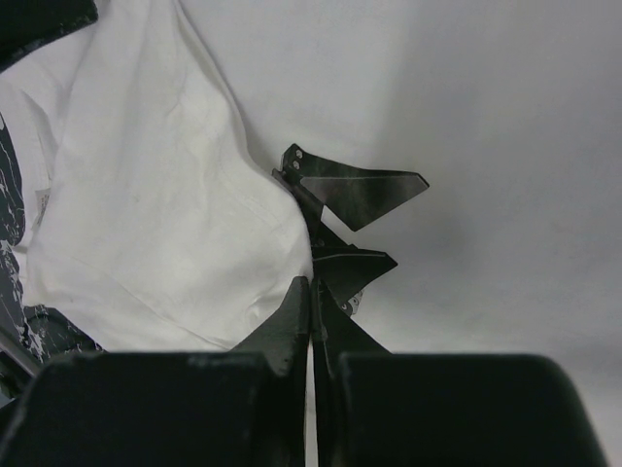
Estimate the camera's range to pixel <466, 93>. [centimetres]
Answer: It's about 11.3 centimetres away.
Work out which of pixel <190, 254> and pixel <598, 20> is closer to the camera.
Answer: Pixel <598, 20>, by the look of it.
Any idea how far pixel <390, 54> is from pixel <598, 20> (centimetres)?
Answer: I'd say 5.4 centimetres.
How far does pixel <506, 276> lie from the point of view of this shot (centimetres)?
Answer: 12.6 centimetres.
ok so pixel <592, 330> and pixel <247, 16>, which one is further away from the camera in this shot
Answer: Pixel <247, 16> is farther.
